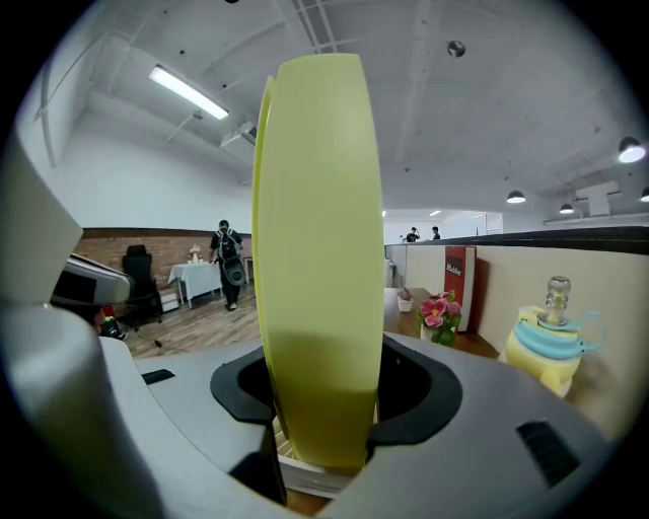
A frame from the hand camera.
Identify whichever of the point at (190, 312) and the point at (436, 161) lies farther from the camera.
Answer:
point at (436, 161)
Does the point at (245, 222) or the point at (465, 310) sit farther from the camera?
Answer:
point at (245, 222)
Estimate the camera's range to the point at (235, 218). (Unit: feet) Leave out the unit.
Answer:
11.7
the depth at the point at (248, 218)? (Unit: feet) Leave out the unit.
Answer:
13.1
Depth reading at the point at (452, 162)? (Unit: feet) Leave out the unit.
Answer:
11.1
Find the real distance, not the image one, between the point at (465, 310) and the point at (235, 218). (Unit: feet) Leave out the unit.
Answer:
14.6
